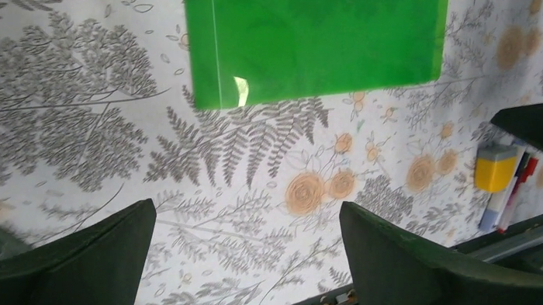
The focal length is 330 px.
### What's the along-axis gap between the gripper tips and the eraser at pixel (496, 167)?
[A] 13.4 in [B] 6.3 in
B

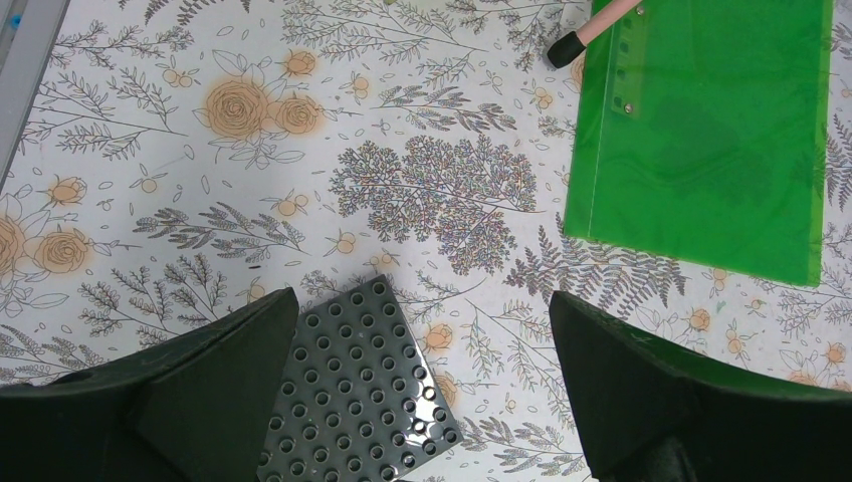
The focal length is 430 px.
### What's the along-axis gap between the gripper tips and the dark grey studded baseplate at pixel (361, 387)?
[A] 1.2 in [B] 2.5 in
A

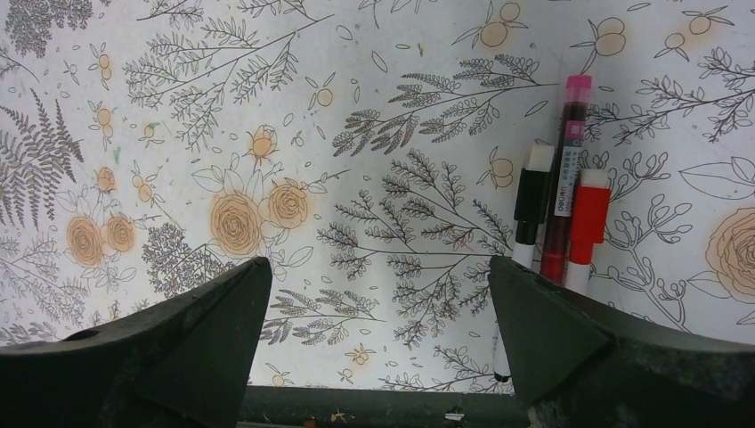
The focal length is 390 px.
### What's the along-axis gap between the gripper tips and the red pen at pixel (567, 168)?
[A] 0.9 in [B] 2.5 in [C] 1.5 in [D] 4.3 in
C

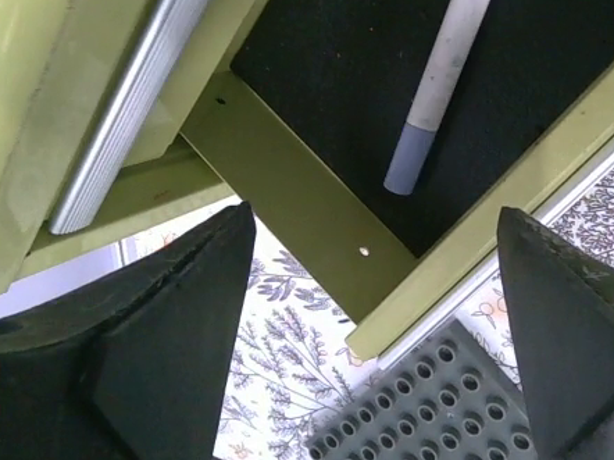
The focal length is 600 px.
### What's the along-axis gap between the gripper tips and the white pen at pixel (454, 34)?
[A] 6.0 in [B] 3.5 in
B

